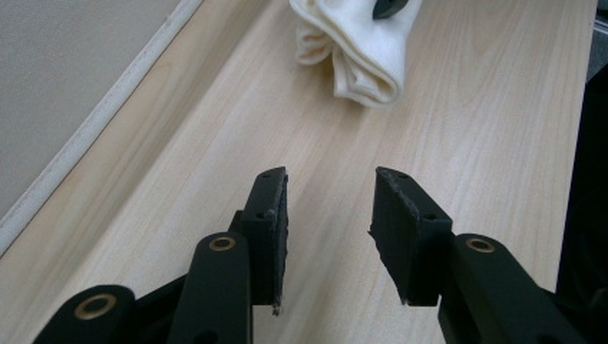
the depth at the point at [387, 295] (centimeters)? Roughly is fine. About 15 centimeters from the camera.
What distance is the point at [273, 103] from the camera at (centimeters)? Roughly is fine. Somewhere near 18 centimeters.
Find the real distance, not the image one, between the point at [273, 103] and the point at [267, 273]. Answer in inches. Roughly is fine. About 5 inches apart.
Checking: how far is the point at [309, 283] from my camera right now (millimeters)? The depth is 146 millimeters.
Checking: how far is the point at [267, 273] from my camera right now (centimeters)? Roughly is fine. I'd estimate 8 centimeters.
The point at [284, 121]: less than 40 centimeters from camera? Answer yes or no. yes
